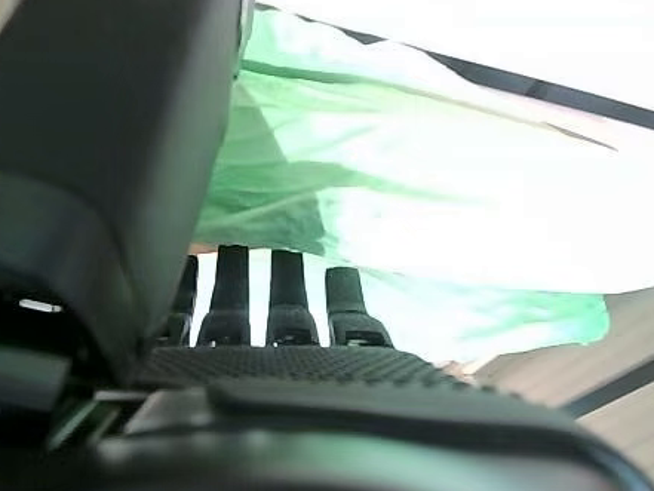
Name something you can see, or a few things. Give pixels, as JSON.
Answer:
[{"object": "green vegetable", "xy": [435, 196]}]

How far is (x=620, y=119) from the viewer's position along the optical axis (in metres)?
0.242

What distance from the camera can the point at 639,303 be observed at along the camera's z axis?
0.334 metres

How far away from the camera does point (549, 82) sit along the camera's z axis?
0.718 feet

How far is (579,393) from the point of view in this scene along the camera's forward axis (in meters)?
0.364
